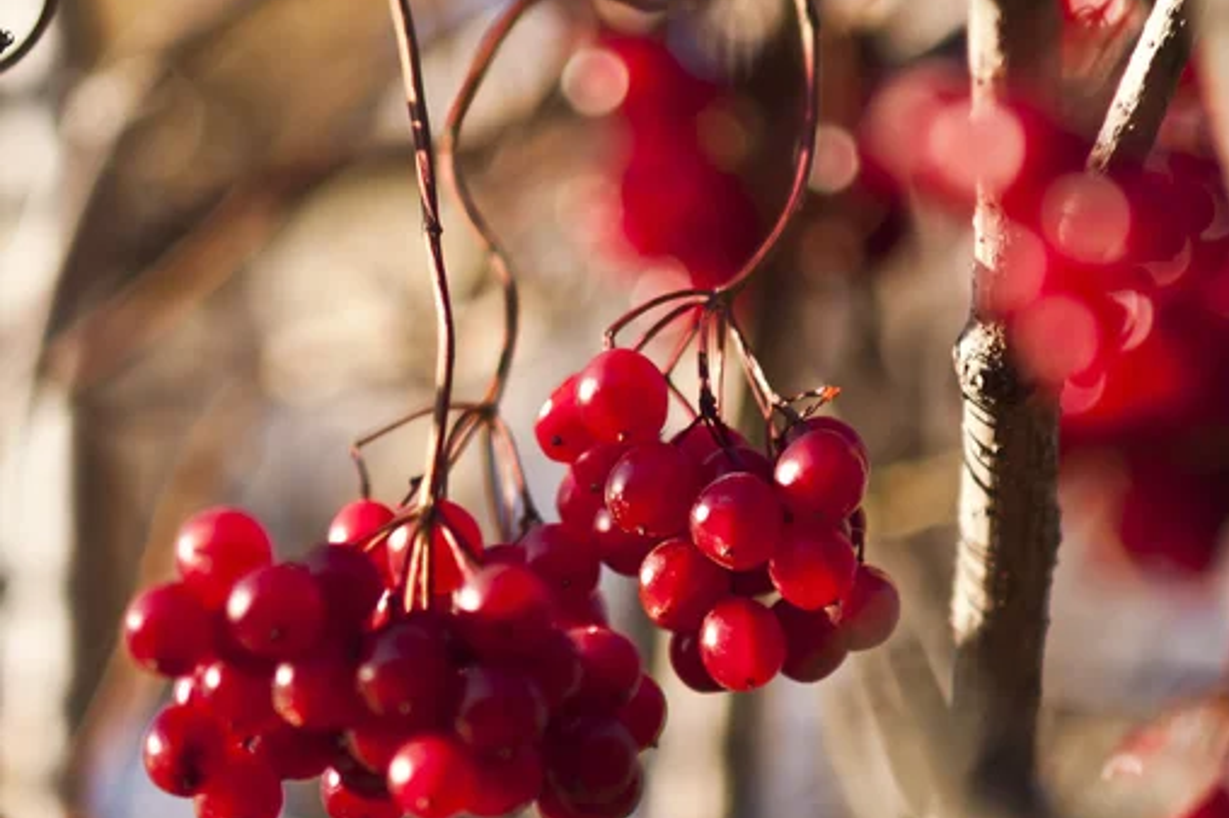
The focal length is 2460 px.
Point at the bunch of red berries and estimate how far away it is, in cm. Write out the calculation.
Position in the image: (393, 678)
Opposite edges: (127, 644), (664, 703)
Size in pixels = sqrt((664 - 127)^2 + (703 - 644)^2) = 540 px
Physical size ≈ 5.0 cm
Depth = focal length * physical size / size in pixels = 2460 * 5.0 / 540 = 22.8 cm
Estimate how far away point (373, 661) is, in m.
0.217
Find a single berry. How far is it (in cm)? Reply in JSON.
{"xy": [218, 552], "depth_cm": 23.7}
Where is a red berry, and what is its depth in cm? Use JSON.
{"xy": [410, 671], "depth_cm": 21.7}
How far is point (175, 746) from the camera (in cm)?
23.2
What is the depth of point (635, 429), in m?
0.240
